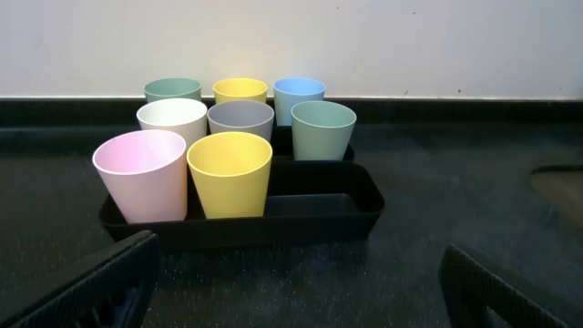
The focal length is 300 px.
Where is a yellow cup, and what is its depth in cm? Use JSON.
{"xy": [230, 155], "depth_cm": 29.6}
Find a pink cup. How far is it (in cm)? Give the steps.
Position in the image: (140, 158)
Edge pixels: (138, 131), (142, 222)
Size in the image = √((142 - 138)² + (222 - 131)²) = 91 px
Actual size ≈ 8.6 cm
Distance from the camera = focal length · actual size / size in the image = 300 · 8.6 / 91 = 28.4 cm
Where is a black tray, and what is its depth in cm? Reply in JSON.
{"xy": [324, 204], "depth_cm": 33.5}
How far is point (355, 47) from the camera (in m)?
0.467
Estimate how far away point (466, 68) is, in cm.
51.1
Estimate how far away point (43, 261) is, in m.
0.261
